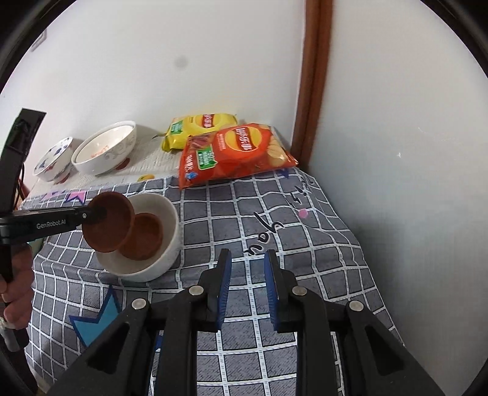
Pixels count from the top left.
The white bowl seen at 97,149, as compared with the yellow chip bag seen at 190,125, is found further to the left in the image.
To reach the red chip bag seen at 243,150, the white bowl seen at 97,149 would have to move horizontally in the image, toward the right.
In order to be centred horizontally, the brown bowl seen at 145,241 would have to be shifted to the right.
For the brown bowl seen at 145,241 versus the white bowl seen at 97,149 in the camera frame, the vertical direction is down.
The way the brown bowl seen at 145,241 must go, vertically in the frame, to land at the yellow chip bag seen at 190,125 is up.
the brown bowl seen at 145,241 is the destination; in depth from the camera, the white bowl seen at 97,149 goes closer
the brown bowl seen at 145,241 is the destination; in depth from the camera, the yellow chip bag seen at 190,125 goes closer
